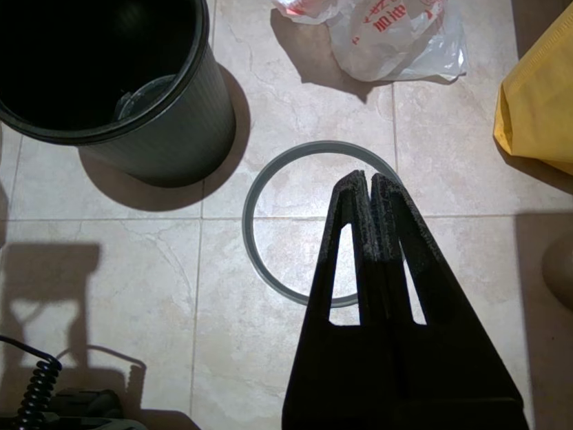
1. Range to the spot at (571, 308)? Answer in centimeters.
about 60.9cm
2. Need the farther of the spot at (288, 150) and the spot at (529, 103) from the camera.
the spot at (288, 150)
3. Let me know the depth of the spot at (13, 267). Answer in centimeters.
about 73.0cm
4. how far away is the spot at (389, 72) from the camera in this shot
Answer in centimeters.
about 70.3cm
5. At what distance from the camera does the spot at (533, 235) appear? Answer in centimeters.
about 64.3cm
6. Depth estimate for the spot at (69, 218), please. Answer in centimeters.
about 73.8cm
